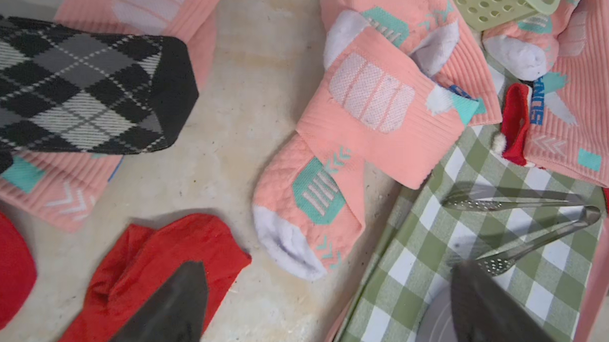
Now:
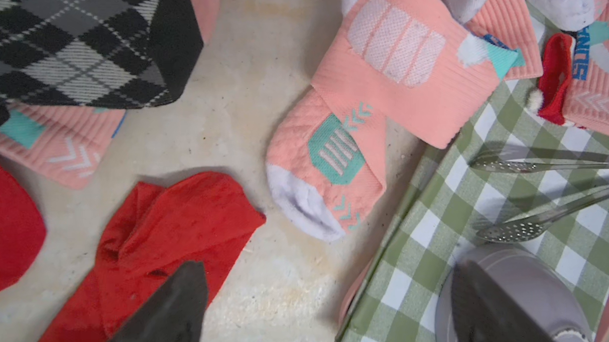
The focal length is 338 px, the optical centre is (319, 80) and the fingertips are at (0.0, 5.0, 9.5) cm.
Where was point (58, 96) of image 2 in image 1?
[62, 143]
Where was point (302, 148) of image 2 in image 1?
[287, 190]
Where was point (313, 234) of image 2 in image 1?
[296, 274]
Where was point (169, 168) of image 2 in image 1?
[160, 211]
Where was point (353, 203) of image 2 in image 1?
[334, 242]
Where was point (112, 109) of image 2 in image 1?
[111, 155]
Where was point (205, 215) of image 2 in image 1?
[193, 256]
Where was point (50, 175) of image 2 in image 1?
[47, 219]
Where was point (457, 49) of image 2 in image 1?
[426, 100]
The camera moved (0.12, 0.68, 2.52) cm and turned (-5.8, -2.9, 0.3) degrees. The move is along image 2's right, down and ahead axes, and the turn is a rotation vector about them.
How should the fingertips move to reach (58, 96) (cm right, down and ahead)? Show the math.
Match in image 1: (62, 143)
Lens distortion: small
Without the rotation = (62, 143) rotated by (5.8, 2.9, -0.3) degrees = (91, 108)
Parallax in x = 91 - 58 = 33 px
Pixels from centre = 91 - 319 = -228 px
Depth = (focal length · move right - pixels from centre · move ahead) / parallax = (338 · 0.12 - (-228) · 2.52) / 33 = (40.56 - (-574.56)) / 33 = 615.12 / 33 = 18.6 cm
Right of the camera = (x - centre x) · depth / focal length = (58 - 319) · 18.6 / 338 = -14.4 cm
Down from the camera = (y - centre y) · depth / focal length = (96 - 80) · 18.6 / 338 = 0.9 cm
Offset = (right, down, depth) - fingertips = (-14.4, 0.9, 18.6) - (0.0, 5.0, 9.5) = (-14.4, -4.1, 9.1) cm
If I closed now, would that point be between the fingertips? no
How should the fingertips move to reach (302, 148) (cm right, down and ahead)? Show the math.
Match in image 1: (287, 190)
Lens distortion: small
Without the rotation = (287, 190) rotated by (5.8, 2.9, -0.3) degrees = (305, 153)
Parallax in y = 153 - 148 = 5 px, too small to triangulate
Estimated depth ≈ 23.8 cm
Right of the camera ≈ -1.2 cm
Down from the camera ≈ 4.5 cm
Offset = (right, down, depth) - fingertips = (-1.2, 4.5, 23.8) - (0.0, 5.0, 9.5) = (-1.2, -0.5, 14.3) cm
If I closed now, would that point be between the fingertips? no
